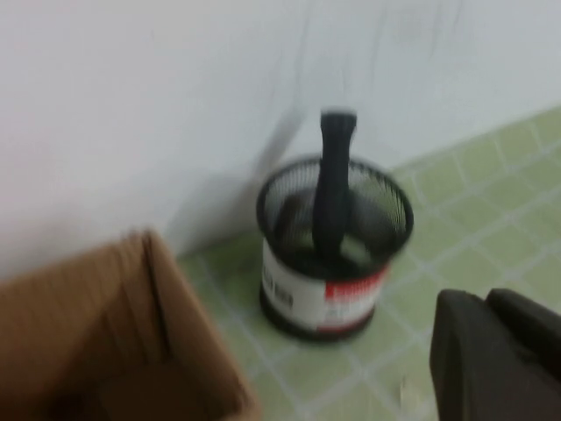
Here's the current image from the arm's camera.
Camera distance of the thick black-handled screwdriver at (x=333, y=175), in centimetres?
It's 31.3 centimetres away.

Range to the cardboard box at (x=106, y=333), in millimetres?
That's 294 millimetres.

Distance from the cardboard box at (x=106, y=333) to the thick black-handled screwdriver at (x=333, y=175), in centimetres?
Looks like 15.6 centimetres.

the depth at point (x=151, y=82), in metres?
It's roughly 0.281 metres from the lens.

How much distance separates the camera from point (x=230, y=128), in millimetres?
The depth is 327 millimetres.

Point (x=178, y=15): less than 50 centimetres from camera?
Yes.

